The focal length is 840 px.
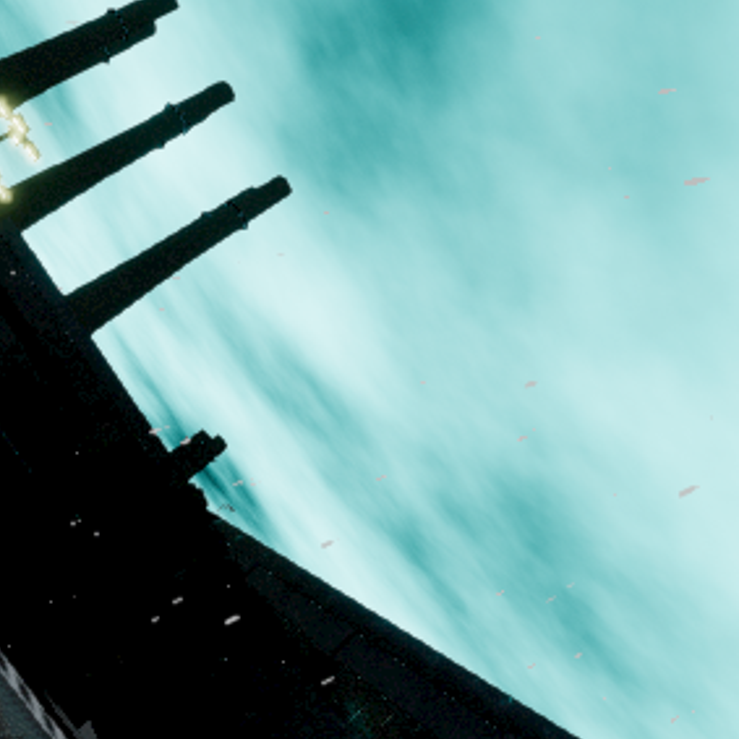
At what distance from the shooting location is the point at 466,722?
2940 centimetres

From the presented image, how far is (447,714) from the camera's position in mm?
30142

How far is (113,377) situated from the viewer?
173ft

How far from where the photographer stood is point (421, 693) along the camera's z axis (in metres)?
31.6

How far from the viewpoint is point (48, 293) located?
50435 millimetres
